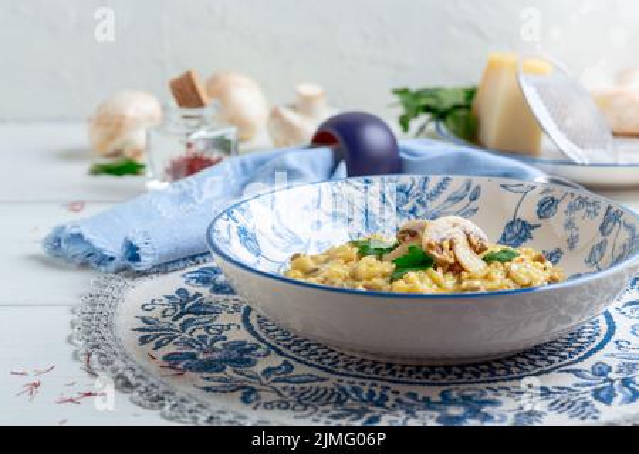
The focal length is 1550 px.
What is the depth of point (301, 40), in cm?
126.3
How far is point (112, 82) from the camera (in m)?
1.271
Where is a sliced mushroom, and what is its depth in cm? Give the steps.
Location: (455, 243)
Endpoints: (425, 229), (486, 266)
Apparent size = sqrt((486 - 425)^2 + (266 - 229)^2) = 71 px
Physical size: about 3.4 cm
Depth = focal length * physical size / apparent size = 1550 * 3.4 / 71 = 74.2 cm
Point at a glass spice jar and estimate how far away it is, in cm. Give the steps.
Location: (186, 145)
Endpoints: (146, 168), (233, 126)
Apparent size = sqrt((233 - 146)^2 + (168 - 126)^2) = 97 px
Physical size: about 6.3 cm
Depth = focal length * physical size / apparent size = 1550 * 6.3 / 97 = 100.7 cm
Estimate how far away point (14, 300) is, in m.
0.805
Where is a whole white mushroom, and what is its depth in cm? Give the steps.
Location: (124, 124)
Endpoints: (95, 151), (152, 95)
Apparent size = sqrt((152 - 95)^2 + (151 - 95)^2) = 80 px
Physical size: about 5.6 cm
Depth = focal length * physical size / apparent size = 1550 * 5.6 / 80 = 108.5 cm
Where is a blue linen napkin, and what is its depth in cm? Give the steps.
Location: (222, 186)
Endpoints: (43, 246), (541, 173)
Apparent size = sqrt((541 - 43)^2 + (246 - 173)^2) = 503 px
Physical size: about 29.1 cm
Depth = focal length * physical size / apparent size = 1550 * 29.1 / 503 = 89.7 cm
